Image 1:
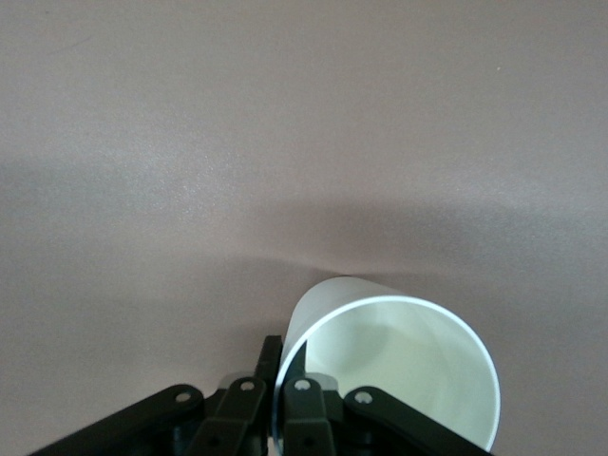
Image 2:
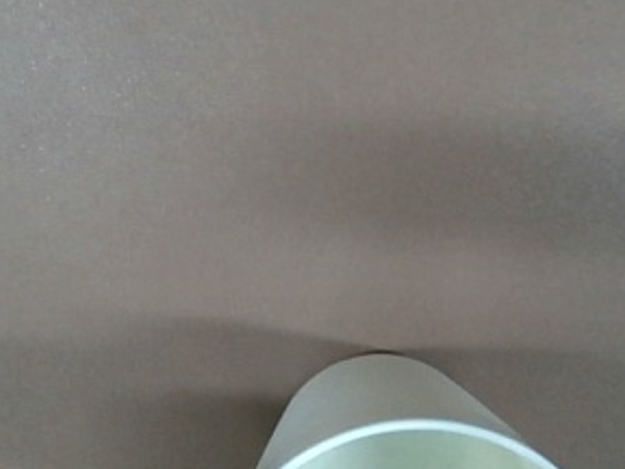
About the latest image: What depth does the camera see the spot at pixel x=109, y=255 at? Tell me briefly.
Depth: 23.1 cm.
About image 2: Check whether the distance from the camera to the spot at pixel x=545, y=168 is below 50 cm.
yep
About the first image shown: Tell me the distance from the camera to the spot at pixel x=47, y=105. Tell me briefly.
19.4 cm from the camera.
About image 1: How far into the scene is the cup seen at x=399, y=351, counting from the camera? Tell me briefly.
Close to 20.0 cm.
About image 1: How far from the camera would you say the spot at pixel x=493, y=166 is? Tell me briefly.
About 20.0 cm from the camera.
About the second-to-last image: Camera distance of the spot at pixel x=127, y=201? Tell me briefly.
Maybe 19.9 cm.
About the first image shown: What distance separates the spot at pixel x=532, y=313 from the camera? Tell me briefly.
That's 20.7 cm.
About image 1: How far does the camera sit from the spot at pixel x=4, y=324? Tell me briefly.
Roughly 20.3 cm.
